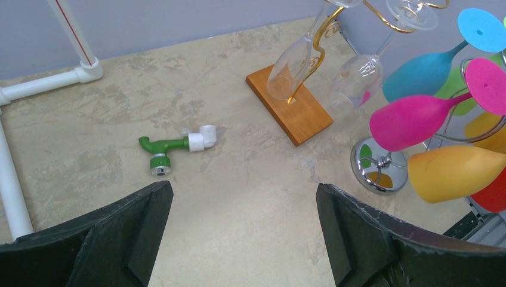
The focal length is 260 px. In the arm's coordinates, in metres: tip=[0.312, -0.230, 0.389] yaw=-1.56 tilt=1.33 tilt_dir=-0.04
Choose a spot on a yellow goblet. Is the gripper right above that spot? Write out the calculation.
Yellow goblet: pixel (454, 170)
Spot straight below the gripper: (209, 250)
Gap right in the image ≈ 0.320 m
Gap up in the image ≈ 0.086 m
Image right, in the arm's axes = (cos(yaw), sin(yaw)) = (cos(-1.56), sin(-1.56)) = (0.011, -1.000)
Image up, in the arm's axes = (-sin(yaw), cos(yaw)) = (1.000, 0.011)
Move = gap right * image right + gap up * image up = 0.320 * (0.011, -1.000) + 0.086 * (1.000, 0.011) = (0.090, -0.319) m
Target = tip + move = (0.312, -0.230) + (0.090, -0.319) = (0.402, -0.549) m
Length of the move = sqrt(0.090^2 + (-0.319)^2) = 0.331 m
Lined up (within 0.02 m)? 0.331 >= 0.02, so no
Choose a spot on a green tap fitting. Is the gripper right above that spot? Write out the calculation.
Green tap fitting: pixel (194, 143)
Spot straight below the gripper: (209, 250)
Gap right in the image ≈ -0.048 m
Gap up in the image ≈ 0.195 m
Image right, in the arm's axes = (cos(yaw), sin(yaw)) = (cos(-1.56), sin(-1.56)) = (0.011, -1.000)
Image up, in the arm's axes = (-sin(yaw), cos(yaw)) = (1.000, 0.011)
Move = gap right * image right + gap up * image up = -0.048 * (0.011, -1.000) + 0.195 * (1.000, 0.011) = (0.194, 0.050) m
Target = tip + move = (0.312, -0.230) + (0.194, 0.050) = (0.506, -0.180) m
Length of the move = sqrt(0.194^2 + 0.050^2) = 0.200 m
Lined up (within 0.02 m)? 0.200 >= 0.02, so no
